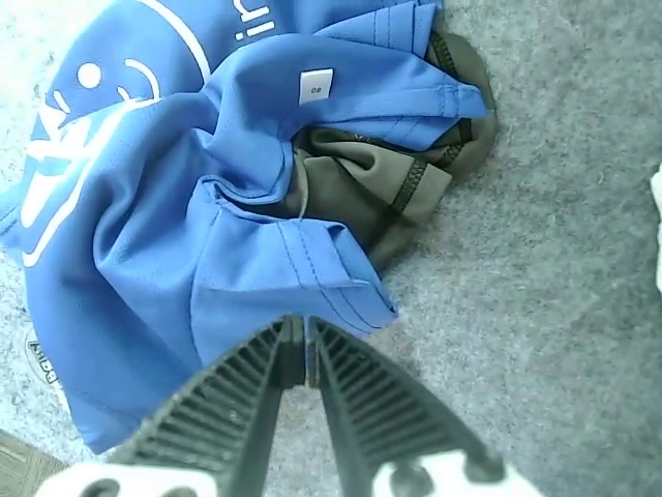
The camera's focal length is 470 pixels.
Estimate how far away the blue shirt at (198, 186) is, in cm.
19.3
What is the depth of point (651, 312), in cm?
21.7
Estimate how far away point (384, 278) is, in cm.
23.7
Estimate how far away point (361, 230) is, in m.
0.22
